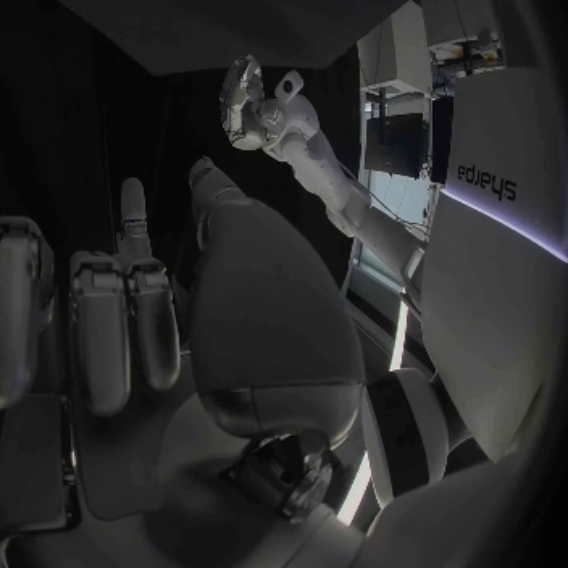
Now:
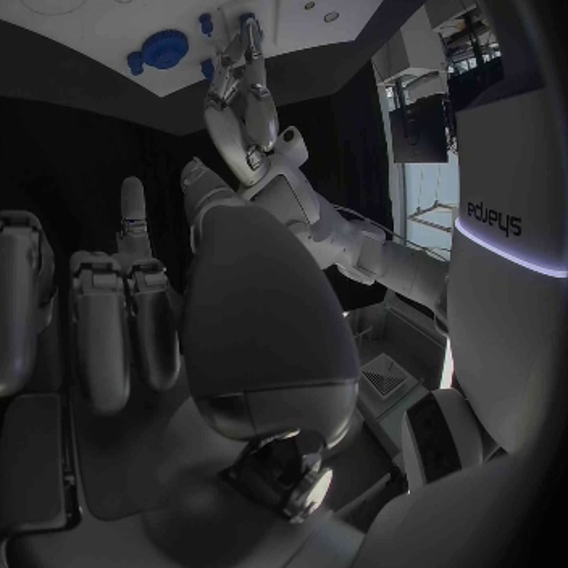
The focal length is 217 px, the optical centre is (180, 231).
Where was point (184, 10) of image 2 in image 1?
out of view
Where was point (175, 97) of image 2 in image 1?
[152, 6]
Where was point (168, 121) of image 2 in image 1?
[140, 45]
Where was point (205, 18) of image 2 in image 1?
out of view
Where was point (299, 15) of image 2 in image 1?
out of view
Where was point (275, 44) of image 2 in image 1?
out of view
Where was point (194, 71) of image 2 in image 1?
out of view
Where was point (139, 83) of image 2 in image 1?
out of view
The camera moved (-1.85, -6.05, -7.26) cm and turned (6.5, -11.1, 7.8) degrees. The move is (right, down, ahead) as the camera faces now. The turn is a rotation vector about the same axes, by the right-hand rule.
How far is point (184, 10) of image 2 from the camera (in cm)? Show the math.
Same point in image 1: out of view, so can't triangulate
Depth by eye ≈ 18.9 cm
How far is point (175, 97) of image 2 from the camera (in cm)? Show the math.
Same point in image 1: (152, 6)
Lens distortion: too large to triangulate
Depth by eye ≈ 44.0 cm
